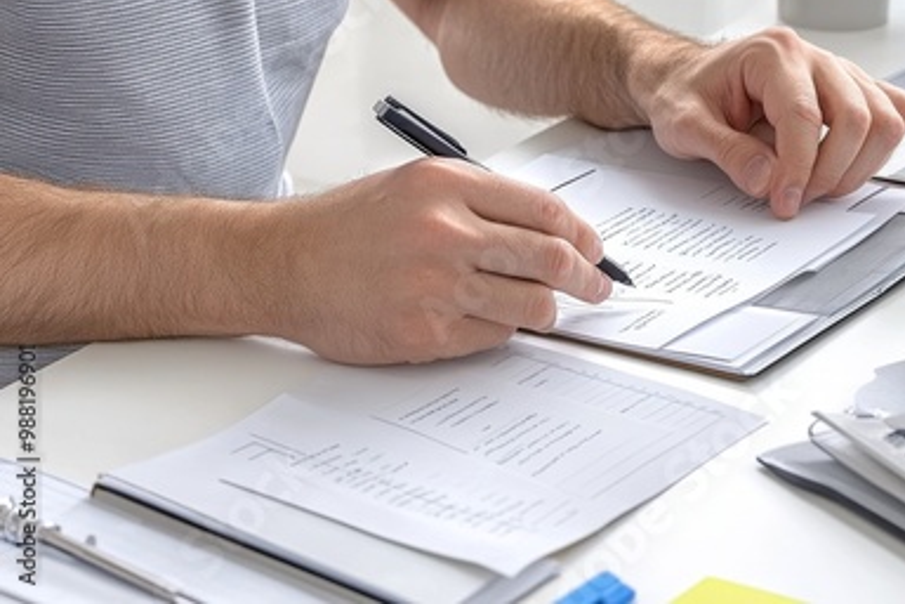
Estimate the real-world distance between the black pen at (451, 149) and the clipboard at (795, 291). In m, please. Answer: It's about 0.176 m.
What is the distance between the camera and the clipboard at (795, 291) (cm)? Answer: Maybe 133.1 cm.
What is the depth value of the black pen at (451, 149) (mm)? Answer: It's roughly 1340 mm from the lens.
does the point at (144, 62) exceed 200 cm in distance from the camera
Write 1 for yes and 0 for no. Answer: 0
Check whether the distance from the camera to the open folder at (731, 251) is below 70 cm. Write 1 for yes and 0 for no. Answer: 0
